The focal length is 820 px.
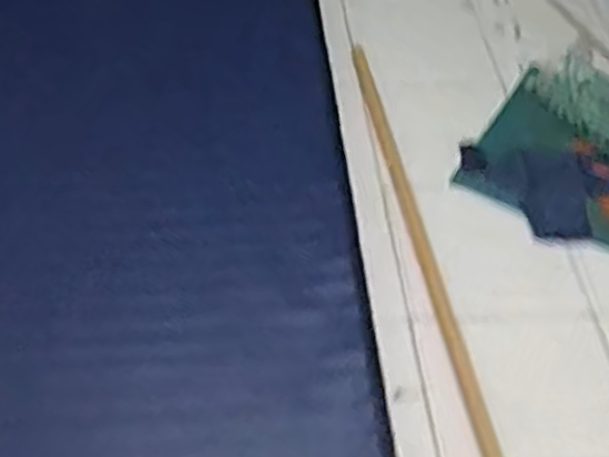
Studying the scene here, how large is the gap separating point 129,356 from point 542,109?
1250mm

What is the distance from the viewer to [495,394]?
1558mm

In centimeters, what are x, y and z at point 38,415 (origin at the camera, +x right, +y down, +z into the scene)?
(-50.0, 35.2, 152.1)

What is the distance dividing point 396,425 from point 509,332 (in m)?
0.359

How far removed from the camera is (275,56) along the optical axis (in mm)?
2284

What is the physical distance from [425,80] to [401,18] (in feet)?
1.017

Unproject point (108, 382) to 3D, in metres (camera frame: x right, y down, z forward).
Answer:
(-0.379, 0.298, 1.569)

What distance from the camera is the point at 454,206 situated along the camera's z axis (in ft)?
6.393

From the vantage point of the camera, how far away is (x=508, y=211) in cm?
193.0

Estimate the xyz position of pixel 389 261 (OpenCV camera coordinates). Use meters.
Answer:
(0.189, 0.073, 1.793)

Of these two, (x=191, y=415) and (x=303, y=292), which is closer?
(x=191, y=415)

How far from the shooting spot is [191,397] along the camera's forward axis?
5.177 ft

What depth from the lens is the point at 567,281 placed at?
5.803ft

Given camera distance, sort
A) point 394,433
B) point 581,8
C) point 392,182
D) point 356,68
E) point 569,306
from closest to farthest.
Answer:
point 394,433 < point 569,306 < point 392,182 < point 356,68 < point 581,8

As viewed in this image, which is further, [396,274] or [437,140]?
[437,140]

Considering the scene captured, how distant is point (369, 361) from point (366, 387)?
0.066 metres

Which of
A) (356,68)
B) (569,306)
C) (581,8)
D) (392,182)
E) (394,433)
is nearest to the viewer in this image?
(394,433)

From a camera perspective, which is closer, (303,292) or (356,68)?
(303,292)

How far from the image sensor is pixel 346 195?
75.91 inches

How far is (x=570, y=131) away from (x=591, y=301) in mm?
551

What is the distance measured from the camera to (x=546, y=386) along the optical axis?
5.125 ft

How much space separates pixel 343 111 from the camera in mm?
2136

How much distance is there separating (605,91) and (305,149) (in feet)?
2.479
